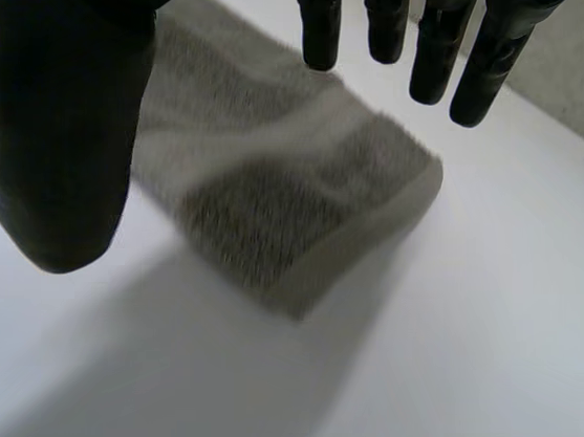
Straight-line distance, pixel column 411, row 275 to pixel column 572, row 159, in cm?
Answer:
~36.9 centimeters.
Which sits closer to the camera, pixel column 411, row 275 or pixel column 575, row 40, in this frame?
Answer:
Pixel column 411, row 275.
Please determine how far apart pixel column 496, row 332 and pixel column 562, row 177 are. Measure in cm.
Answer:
~29.0 centimeters.
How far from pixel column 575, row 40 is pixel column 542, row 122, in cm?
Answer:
~11.8 centimeters.
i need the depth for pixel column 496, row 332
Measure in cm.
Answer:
~31.4 centimeters.
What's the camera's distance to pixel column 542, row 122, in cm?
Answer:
~57.3 centimeters.
